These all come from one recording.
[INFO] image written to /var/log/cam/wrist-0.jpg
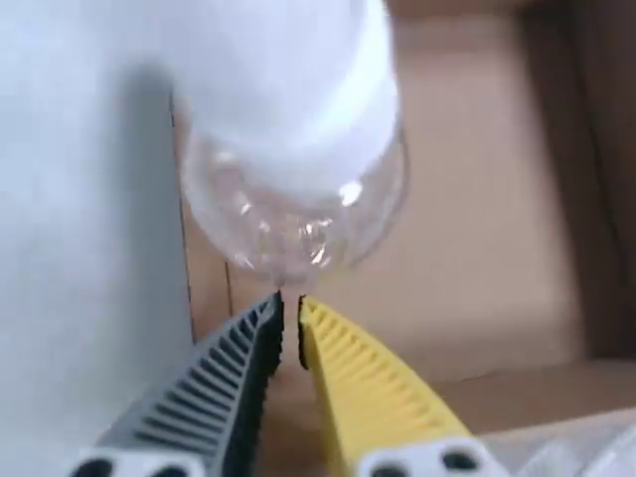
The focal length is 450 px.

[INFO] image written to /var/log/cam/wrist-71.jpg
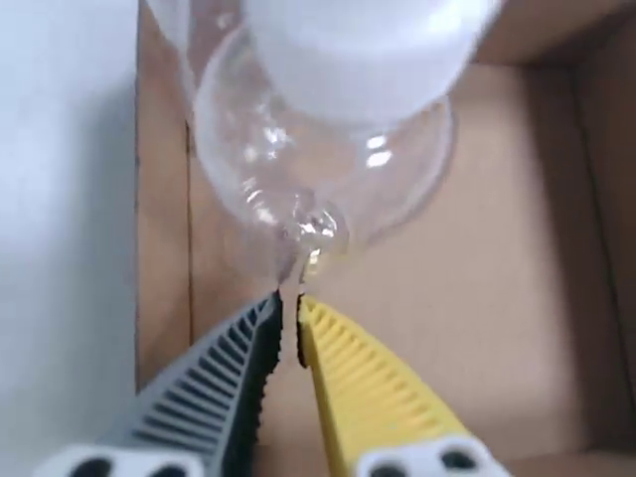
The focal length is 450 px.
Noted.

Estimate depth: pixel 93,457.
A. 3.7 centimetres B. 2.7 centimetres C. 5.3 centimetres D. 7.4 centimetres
D.
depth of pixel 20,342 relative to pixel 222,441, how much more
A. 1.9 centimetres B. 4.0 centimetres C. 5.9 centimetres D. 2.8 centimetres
C.
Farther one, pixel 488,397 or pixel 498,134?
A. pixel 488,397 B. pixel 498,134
B.
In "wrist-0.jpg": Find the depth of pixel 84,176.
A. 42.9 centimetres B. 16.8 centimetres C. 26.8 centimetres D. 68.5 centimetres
B.
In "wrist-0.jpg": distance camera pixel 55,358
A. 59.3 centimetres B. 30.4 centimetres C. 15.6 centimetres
C.
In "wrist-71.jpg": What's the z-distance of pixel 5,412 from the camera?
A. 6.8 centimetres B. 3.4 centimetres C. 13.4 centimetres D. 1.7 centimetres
C.
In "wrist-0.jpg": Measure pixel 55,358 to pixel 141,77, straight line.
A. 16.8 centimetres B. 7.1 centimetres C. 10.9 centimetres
C.
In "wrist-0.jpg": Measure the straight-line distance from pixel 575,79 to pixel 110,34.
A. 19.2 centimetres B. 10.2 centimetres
A.
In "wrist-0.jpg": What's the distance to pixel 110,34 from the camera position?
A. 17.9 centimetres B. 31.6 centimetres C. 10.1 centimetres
A.
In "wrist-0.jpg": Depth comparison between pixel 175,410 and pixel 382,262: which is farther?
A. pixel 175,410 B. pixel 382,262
B.
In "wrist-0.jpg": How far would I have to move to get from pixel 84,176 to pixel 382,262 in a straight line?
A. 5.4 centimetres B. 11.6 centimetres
B.
